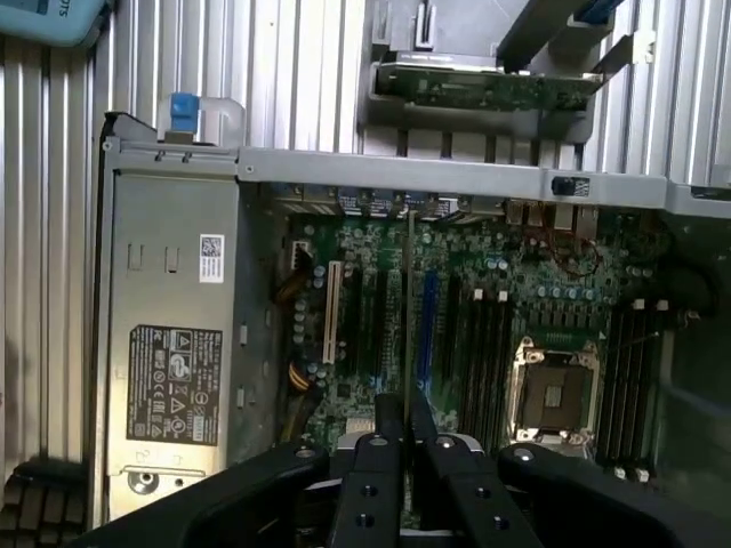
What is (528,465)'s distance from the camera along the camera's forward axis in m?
0.097

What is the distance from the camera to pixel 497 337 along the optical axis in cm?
38.7

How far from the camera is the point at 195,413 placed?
9.62 inches

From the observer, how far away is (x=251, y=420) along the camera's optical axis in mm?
299

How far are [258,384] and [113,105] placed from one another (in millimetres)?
283

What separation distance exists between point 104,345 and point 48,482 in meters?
0.253

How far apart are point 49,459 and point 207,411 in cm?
28.3

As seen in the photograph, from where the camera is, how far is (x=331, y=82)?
0.394 m

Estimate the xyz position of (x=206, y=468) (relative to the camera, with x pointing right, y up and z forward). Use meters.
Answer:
(-0.088, -0.105, 0.247)

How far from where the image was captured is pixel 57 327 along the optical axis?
0.403 metres

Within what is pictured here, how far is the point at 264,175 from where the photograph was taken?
0.232 m

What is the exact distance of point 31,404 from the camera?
1.340ft

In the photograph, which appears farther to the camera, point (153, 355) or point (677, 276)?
point (677, 276)

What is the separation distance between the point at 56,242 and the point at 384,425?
401mm

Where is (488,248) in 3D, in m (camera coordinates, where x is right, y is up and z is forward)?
(0.106, 0.027, 0.384)

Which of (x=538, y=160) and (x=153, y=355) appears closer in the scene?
(x=153, y=355)

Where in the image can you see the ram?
(409, 307)

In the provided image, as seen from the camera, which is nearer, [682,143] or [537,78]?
[537,78]
